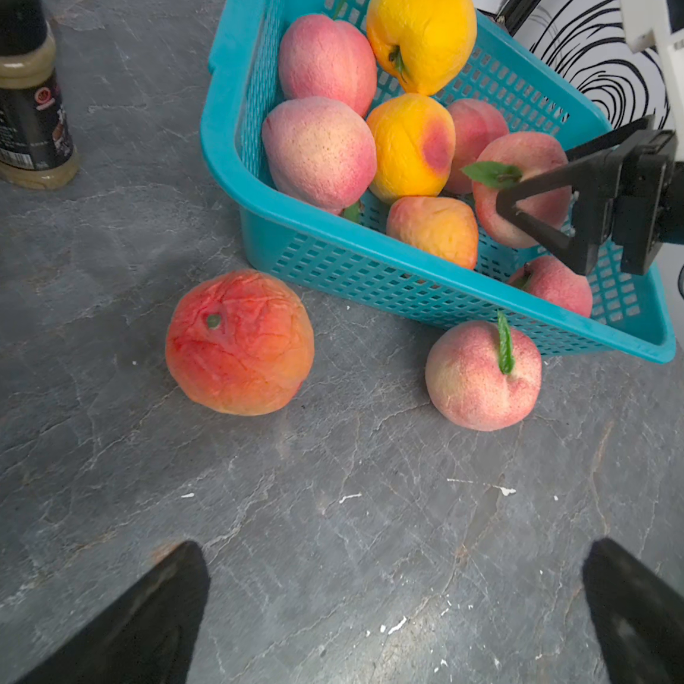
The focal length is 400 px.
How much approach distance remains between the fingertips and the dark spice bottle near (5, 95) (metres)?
Close to 0.131 metres.

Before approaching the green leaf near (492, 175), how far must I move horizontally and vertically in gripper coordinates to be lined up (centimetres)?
Move the gripper 7.1 centimetres right and 5.2 centimetres up.

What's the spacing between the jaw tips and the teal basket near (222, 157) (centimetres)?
Estimated at 15.2 centimetres.

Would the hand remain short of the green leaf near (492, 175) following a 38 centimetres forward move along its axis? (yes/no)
no

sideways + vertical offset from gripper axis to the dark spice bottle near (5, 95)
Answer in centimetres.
It's 16.5 centimetres left and 9.6 centimetres up.

